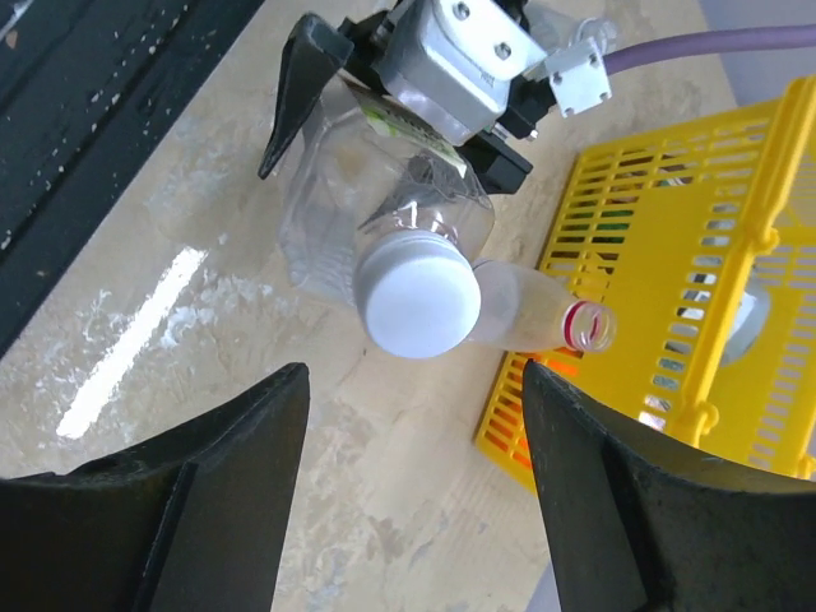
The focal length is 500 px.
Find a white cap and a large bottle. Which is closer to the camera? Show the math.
White cap: at (417, 298), depth: about 15.6 cm
Large bottle: at (531, 315), depth: about 32.2 cm
Compare the depths: 15.6 < 32.2
Closer: white cap
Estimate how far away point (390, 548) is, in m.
0.542
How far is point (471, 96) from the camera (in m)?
0.170
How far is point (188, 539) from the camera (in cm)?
7.3
